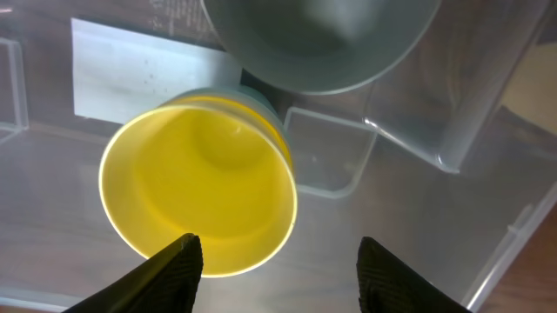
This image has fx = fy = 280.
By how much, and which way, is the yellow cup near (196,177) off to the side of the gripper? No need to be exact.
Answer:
2 in left
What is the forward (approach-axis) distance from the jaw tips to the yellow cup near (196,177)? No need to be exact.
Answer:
about 3 in
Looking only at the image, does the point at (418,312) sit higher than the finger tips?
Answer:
no
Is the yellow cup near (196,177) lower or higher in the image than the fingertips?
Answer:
higher
